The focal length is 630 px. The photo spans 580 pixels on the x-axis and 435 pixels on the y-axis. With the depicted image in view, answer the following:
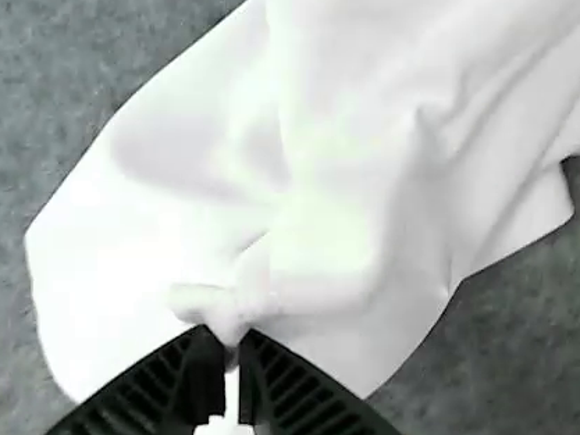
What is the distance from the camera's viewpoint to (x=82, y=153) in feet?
0.58

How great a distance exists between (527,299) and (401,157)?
0.228ft

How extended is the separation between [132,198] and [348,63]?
63mm

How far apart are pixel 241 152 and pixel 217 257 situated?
2.7 centimetres

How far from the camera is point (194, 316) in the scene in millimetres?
142

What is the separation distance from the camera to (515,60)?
153 millimetres

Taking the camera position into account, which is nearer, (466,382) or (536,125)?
(536,125)

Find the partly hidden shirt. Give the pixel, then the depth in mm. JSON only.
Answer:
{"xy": [380, 122], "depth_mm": 152}

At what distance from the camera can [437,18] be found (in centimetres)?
15.2

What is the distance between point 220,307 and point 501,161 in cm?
7.6

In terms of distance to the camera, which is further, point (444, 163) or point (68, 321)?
point (68, 321)

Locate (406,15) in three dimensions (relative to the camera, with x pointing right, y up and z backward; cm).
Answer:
(2.7, 4.7, -15.2)

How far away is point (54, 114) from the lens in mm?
177

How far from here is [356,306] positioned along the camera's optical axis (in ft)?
0.49

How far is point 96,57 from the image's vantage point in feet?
0.57

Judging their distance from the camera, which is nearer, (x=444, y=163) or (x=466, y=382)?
(x=444, y=163)

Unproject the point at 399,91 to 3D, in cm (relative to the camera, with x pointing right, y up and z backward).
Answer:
(2.6, 3.0, -15.2)

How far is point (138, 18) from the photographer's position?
174 millimetres
